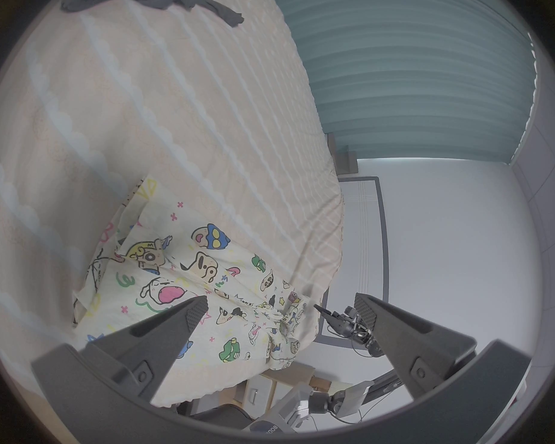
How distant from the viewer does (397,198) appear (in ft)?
3.889

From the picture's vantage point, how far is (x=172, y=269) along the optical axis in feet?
0.462

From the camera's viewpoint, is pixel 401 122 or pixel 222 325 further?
pixel 401 122

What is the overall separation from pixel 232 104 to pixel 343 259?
116.4cm

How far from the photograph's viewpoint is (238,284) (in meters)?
0.226

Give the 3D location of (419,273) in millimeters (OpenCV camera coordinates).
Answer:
(1020, 369, 837)

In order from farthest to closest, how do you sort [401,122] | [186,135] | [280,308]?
[401,122], [280,308], [186,135]

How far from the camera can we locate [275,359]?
323 millimetres

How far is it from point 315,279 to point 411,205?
114.9 centimetres

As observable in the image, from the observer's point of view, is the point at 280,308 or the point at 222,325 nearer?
the point at 222,325

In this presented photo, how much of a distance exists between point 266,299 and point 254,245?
0.139 metres

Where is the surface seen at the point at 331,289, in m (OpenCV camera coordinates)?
(0.383, 0.482, 1.021)

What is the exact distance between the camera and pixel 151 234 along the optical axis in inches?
5.14

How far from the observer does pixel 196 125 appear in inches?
7.09

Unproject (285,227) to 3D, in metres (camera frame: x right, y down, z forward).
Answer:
(0.024, 0.015, 0.444)

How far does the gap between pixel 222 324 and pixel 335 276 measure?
1.042 meters

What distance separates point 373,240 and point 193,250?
49.54 inches

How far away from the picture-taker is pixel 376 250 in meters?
1.047

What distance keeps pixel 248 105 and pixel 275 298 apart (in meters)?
0.458

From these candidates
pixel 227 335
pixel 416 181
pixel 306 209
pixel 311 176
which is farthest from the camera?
pixel 416 181

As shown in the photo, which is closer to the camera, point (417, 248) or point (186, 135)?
point (186, 135)

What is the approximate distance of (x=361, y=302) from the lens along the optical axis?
8.3 cm

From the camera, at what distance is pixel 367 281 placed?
960 mm
